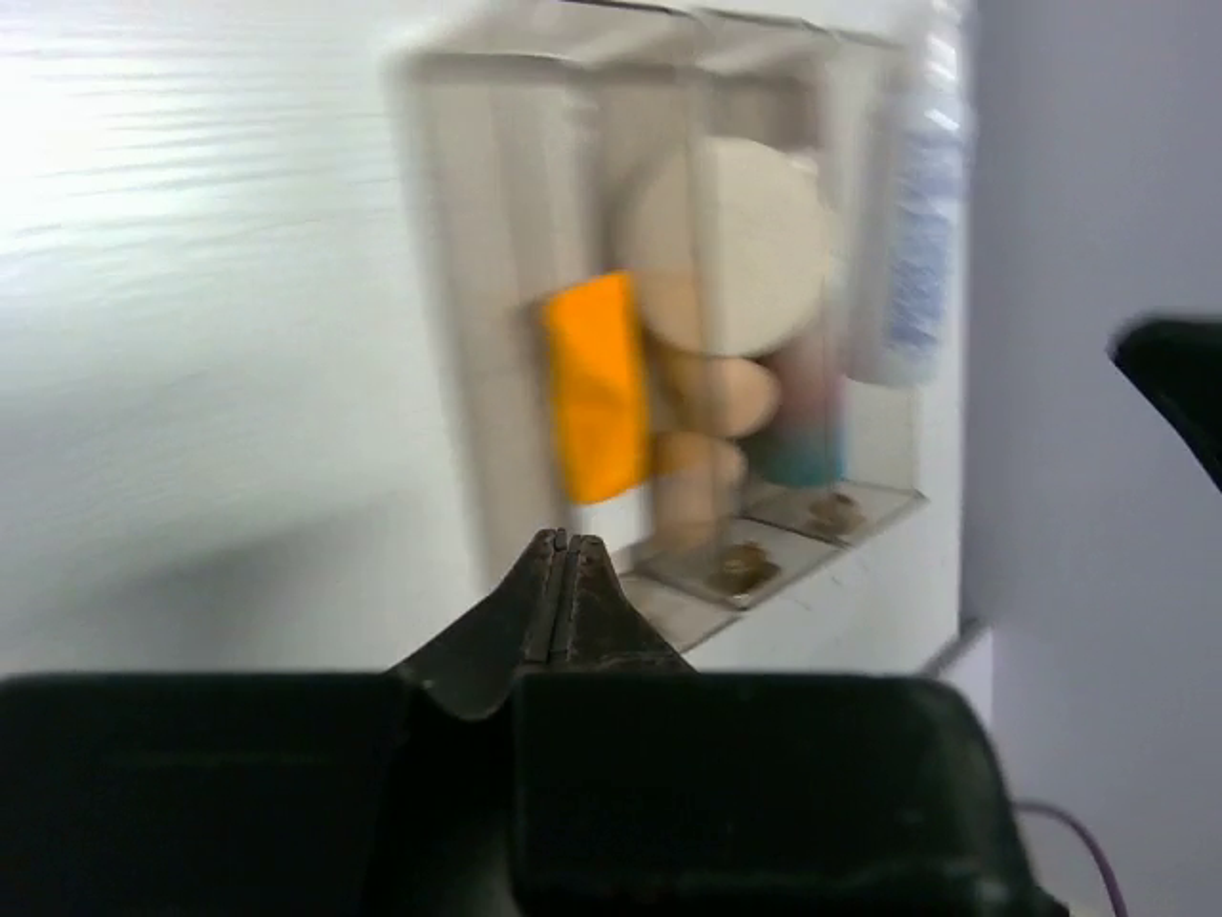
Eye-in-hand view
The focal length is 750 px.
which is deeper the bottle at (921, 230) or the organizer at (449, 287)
bottle
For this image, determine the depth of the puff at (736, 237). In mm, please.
305
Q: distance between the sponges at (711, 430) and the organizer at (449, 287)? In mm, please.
132
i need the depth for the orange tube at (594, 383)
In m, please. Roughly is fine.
0.30
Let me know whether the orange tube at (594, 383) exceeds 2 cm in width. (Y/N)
Y
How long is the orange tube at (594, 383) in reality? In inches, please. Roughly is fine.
3
